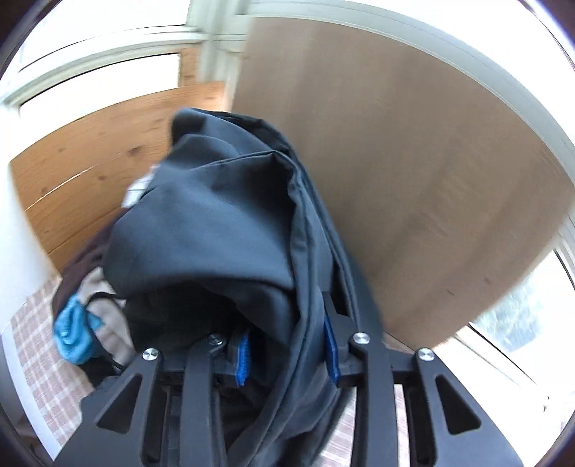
(1) Out of pixel (380, 288) and pixel (219, 351), which one is the farther away?
Solution: Pixel (380, 288).
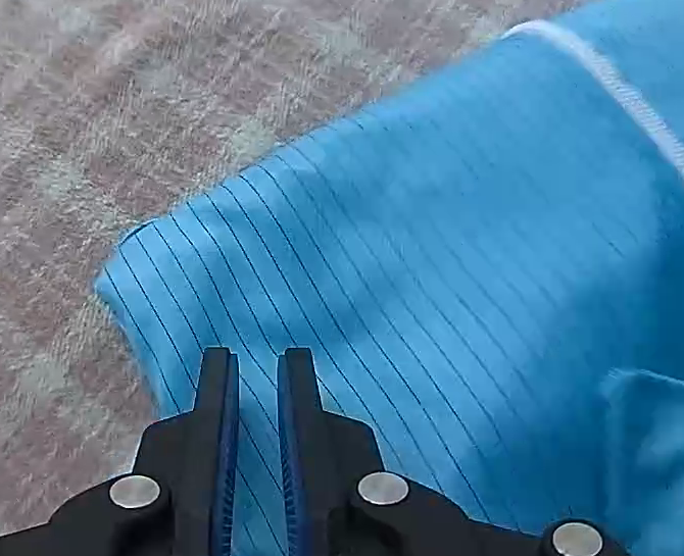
(2) Out of pixel (590, 416) and pixel (96, 422), which one is the farther away?
Solution: Pixel (96, 422).
